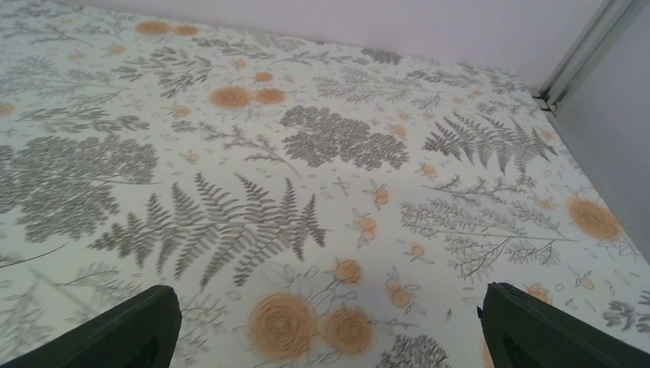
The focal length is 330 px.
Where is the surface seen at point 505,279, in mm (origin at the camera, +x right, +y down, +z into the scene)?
(132, 68, 240)

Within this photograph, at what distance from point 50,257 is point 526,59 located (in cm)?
57.4

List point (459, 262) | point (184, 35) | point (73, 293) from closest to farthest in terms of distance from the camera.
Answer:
1. point (73, 293)
2. point (459, 262)
3. point (184, 35)

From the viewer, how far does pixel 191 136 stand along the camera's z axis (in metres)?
0.295

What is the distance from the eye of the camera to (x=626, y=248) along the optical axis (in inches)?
10.92

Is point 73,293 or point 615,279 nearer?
point 73,293

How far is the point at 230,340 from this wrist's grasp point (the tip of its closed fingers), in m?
0.121

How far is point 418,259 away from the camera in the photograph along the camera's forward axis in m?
0.242

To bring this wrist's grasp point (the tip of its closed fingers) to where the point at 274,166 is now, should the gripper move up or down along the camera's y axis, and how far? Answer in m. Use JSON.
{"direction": "up", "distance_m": 0.051}

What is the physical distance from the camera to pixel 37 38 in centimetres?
36.5

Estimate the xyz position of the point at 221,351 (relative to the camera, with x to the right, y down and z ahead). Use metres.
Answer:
(-0.059, 0.092, 0.183)

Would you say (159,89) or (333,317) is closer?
(333,317)

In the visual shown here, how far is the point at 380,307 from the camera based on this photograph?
21.3cm

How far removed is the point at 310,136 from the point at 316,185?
0.065 m

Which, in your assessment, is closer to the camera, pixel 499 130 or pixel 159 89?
pixel 159 89

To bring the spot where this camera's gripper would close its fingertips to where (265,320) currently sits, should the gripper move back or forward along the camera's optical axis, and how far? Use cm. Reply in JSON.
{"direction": "forward", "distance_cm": 10.2}

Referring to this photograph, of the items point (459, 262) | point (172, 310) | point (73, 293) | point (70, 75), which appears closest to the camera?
point (172, 310)

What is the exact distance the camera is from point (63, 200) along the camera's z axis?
233mm

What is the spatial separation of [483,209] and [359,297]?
143 millimetres

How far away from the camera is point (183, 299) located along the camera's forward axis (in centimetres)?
19.9

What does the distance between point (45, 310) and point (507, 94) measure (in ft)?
1.656

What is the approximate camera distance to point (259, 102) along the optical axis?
1.126ft

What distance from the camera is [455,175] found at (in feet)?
1.014

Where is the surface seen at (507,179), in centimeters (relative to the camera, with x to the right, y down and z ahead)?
(17.4, -0.7, 31.6)

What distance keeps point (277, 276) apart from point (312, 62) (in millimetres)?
292

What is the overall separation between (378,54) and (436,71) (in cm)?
8.2

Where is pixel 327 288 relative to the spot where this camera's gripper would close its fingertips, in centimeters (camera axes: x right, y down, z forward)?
(-0.1, 3.3, 12.2)
